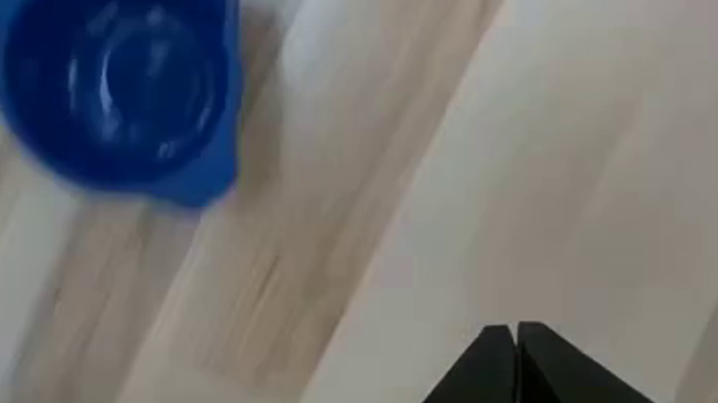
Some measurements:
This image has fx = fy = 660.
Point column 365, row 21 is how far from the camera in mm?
Roughly 171 mm from the viewpoint.
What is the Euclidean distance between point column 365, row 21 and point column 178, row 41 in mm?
Roughly 45 mm.
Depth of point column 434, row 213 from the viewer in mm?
I'd estimate 173 mm.
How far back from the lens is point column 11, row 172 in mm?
Depth: 182 mm.
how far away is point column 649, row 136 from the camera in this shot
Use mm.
Looks like 167 mm.
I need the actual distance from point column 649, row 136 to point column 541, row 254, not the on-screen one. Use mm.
roughly 42 mm
